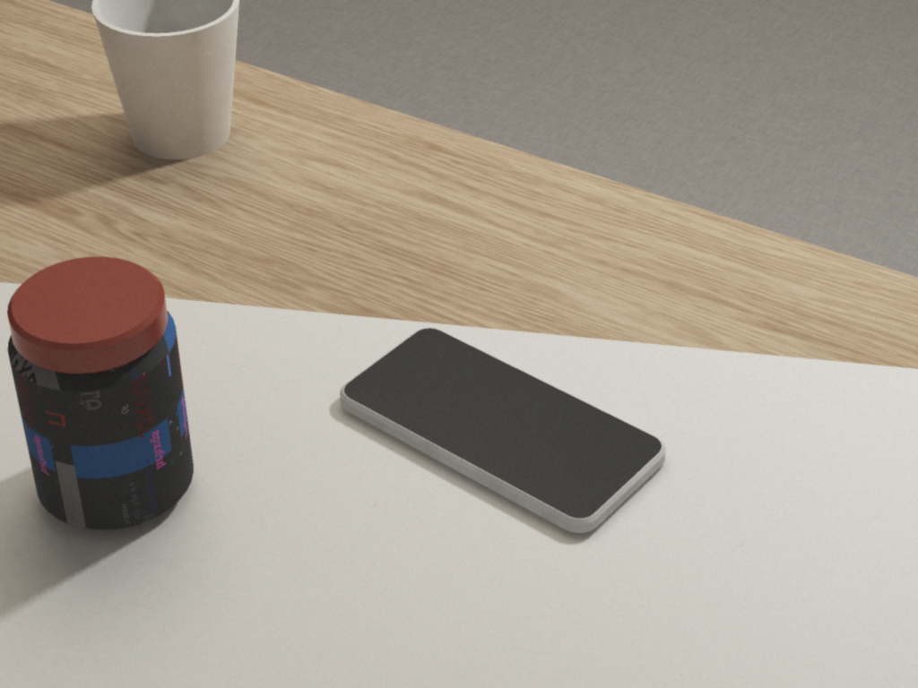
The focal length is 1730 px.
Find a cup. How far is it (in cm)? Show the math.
Pixel: (172, 71)
Edge pixels: (114, 79), (233, 79)
Size in pixels = 233 − 114 = 119 px
Actual size ≈ 6.4 cm
Depth = focal length × actual size / size in pixels = 1730 × 6.4 / 119 = 93.0 cm
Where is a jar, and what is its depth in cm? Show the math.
Pixel: (100, 392)
Edge pixels: (75, 259), (129, 526)
Size in pixels = √((129 − 75)² + (526 − 259)²) = 272 px
Actual size ≈ 11.2 cm
Depth = focal length × actual size / size in pixels = 1730 × 11.2 / 272 = 71.2 cm
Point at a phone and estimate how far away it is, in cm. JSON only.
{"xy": [505, 428], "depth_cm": 76.4}
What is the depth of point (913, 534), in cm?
72.3
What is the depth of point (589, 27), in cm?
277.0
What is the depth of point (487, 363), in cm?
80.0
